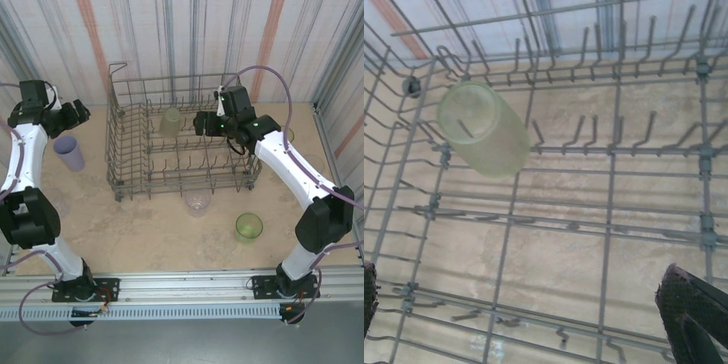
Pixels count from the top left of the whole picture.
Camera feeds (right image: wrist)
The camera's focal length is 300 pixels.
the yellow-green cup at 482,129 real width: 6.5 cm
the yellow-green cup at 482,129 depth estimate: 25.1 cm
